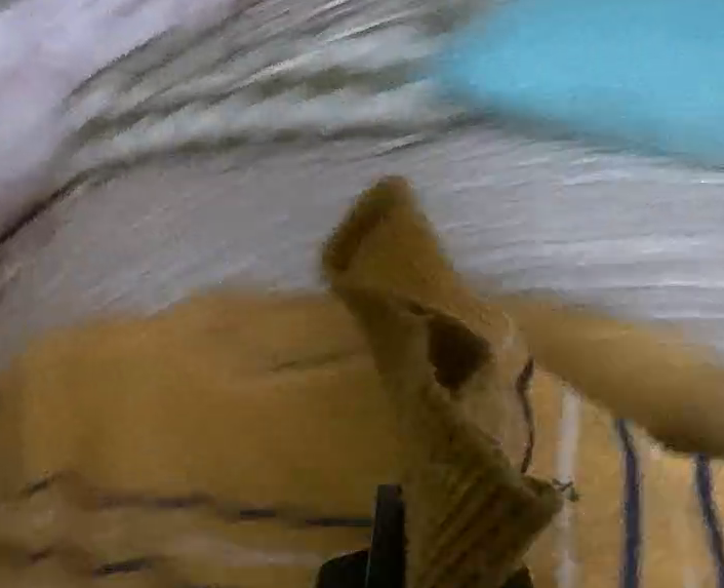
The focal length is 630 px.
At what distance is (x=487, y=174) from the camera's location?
1.517 ft

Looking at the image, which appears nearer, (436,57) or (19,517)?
(19,517)

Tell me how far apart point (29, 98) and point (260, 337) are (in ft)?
1.43

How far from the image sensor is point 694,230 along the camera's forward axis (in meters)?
0.36

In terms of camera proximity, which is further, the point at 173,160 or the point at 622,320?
the point at 173,160

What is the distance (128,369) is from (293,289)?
0.12m

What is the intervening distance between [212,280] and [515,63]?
26.0cm

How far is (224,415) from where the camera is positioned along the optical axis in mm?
321

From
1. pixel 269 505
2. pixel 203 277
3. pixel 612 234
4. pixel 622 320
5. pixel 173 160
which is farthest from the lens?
pixel 173 160

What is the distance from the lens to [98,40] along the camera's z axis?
27.33 inches

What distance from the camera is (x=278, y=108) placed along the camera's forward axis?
0.51m

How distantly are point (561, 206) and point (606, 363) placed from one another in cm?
16.8

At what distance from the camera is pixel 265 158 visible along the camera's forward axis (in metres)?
0.57

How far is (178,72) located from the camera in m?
0.58

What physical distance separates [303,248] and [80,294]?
0.20m

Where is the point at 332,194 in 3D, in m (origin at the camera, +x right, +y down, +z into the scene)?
(-0.023, -0.078, 0.494)

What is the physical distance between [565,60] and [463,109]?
0.12 m

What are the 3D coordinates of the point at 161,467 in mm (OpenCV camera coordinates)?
(-101, 85, 296)

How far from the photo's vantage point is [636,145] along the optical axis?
1.423 ft

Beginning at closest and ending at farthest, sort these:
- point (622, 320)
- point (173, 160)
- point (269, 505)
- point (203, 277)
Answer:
point (269, 505) → point (622, 320) → point (203, 277) → point (173, 160)

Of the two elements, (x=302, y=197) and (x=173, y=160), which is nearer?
(x=302, y=197)

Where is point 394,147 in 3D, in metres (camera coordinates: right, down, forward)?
(0.026, -0.124, 0.524)

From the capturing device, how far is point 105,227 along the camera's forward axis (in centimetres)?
56.2
